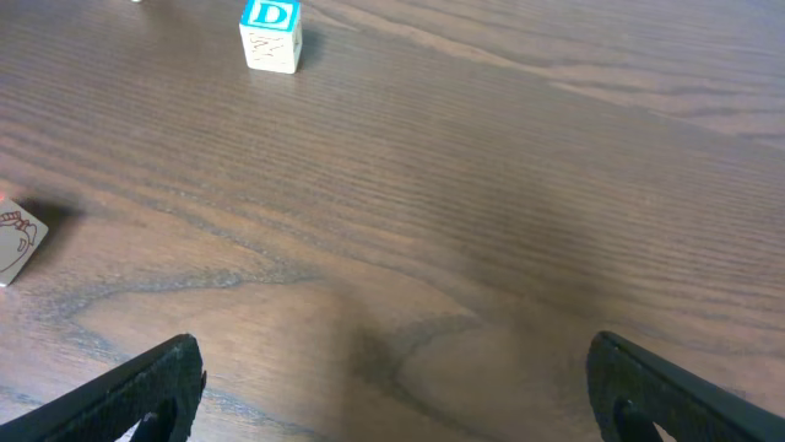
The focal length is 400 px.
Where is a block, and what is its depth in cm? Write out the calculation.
Position in the image: (271, 23)
Edge pixels: (242, 36), (301, 36)
Size in pixels = 301 − 242 = 59 px
Actual size ≈ 3.3 cm
Depth = focal length × actual size ÷ size in pixels = 400 × 3.3 ÷ 59 = 22.4 cm
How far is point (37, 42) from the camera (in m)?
0.23
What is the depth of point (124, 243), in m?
0.18
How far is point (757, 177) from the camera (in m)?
0.26
